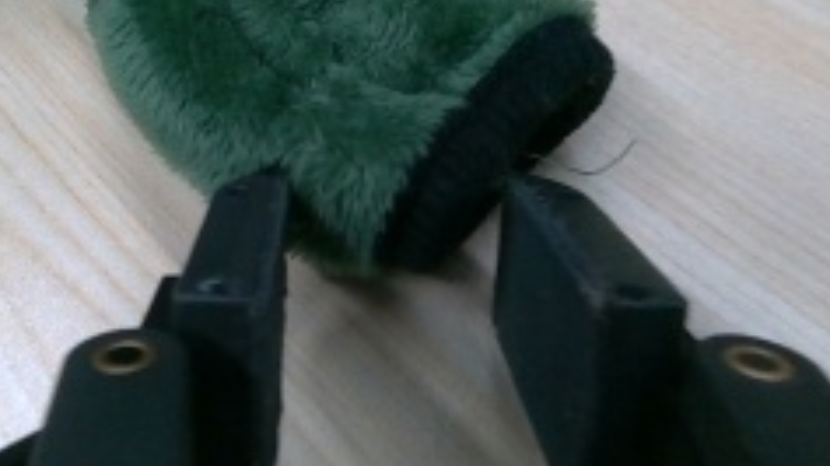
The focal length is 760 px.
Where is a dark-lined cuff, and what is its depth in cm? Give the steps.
Location: (513, 113)
Endpoints: (376, 255), (594, 37)
Size in pixels = sqrt((594 - 376)^2 + (255 - 37)^2) = 308 px
True size ≈ 4.1 cm
Depth = focal length * true size / size in pixels = 760 * 4.1 / 308 = 10.1 cm
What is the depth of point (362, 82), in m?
0.104
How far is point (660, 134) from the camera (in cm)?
12.5
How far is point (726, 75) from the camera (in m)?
0.128
